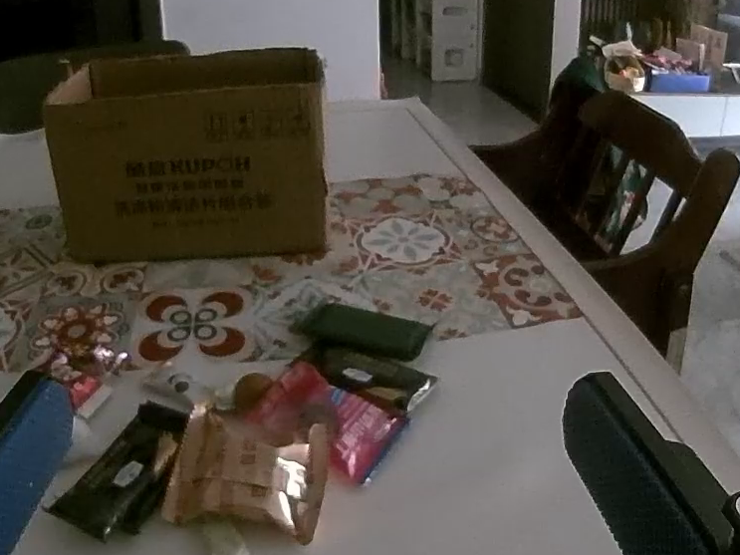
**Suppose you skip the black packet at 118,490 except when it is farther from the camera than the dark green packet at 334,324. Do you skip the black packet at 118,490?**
yes

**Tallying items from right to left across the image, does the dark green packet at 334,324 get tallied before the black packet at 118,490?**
yes

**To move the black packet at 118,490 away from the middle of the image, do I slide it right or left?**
left

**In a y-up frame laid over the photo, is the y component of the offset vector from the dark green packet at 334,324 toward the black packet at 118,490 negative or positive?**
negative

